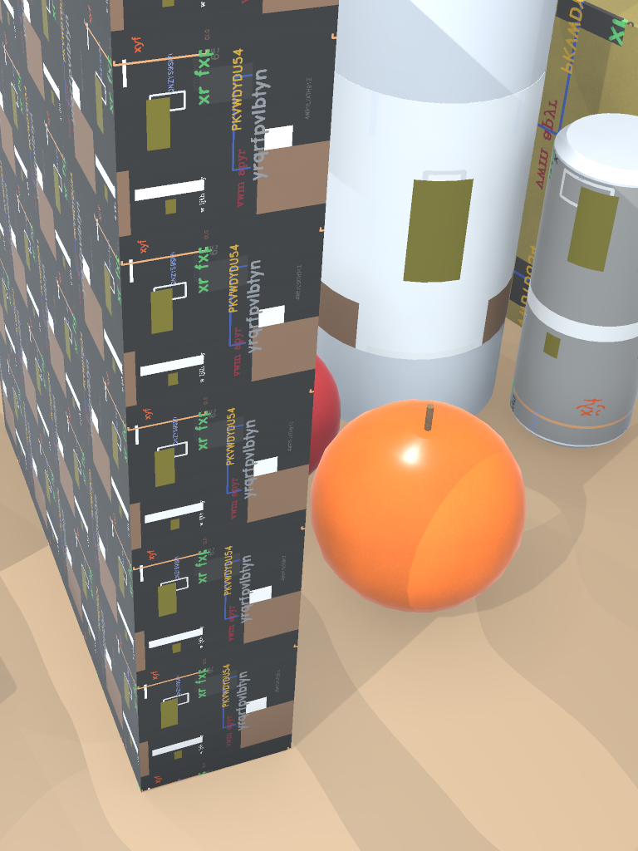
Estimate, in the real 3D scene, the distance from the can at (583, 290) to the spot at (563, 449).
8.2 cm

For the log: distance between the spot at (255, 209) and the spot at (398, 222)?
21.5 cm

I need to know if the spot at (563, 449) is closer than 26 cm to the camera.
Nope

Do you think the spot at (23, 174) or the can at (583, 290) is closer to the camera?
The spot at (23, 174)

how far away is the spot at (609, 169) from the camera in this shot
53.9 cm

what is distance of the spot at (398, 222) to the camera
55.8 cm

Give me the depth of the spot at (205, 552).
41.6 cm

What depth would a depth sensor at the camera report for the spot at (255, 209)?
35.0 cm

